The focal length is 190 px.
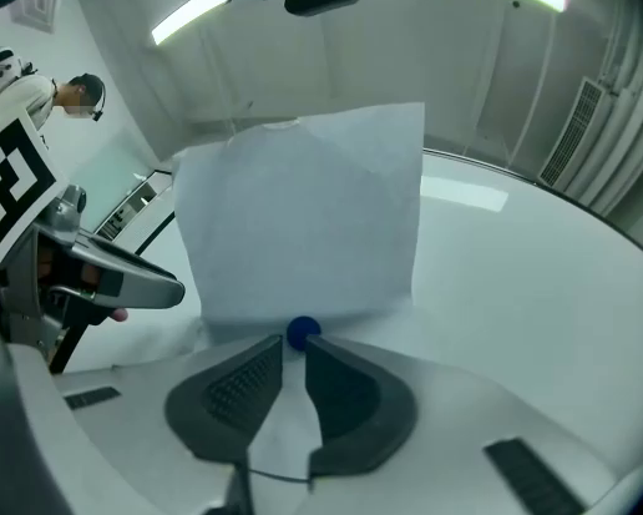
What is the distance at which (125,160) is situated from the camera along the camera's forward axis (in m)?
0.668

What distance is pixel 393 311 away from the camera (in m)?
0.168

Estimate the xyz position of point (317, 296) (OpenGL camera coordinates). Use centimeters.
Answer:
(-0.4, -3.7, -17.8)

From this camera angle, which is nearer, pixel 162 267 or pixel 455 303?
pixel 455 303

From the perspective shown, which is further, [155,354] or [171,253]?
[171,253]

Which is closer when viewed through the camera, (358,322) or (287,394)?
(287,394)

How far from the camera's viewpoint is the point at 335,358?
0.088m

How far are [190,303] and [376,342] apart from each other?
19.9 centimetres

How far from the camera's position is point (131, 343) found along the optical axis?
15.3cm

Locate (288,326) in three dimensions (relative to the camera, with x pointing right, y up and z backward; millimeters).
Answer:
(-29, -63, -166)

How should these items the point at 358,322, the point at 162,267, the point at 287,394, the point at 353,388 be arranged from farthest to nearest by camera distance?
the point at 162,267 → the point at 358,322 → the point at 287,394 → the point at 353,388

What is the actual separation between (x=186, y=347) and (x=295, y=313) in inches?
4.76

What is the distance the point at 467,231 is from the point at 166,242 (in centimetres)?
42.7

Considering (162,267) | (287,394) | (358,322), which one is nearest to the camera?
(287,394)

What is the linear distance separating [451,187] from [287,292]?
27.2 cm

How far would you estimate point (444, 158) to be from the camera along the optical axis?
284 mm

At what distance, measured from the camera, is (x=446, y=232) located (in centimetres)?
20.6

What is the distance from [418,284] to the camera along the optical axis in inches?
6.97

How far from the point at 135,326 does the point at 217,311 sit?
131 mm

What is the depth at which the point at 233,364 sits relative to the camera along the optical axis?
0.227 feet

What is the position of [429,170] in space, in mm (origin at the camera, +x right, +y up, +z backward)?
(178, 136, -271)

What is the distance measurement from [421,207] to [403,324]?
0.500 feet

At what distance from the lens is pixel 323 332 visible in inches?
6.45
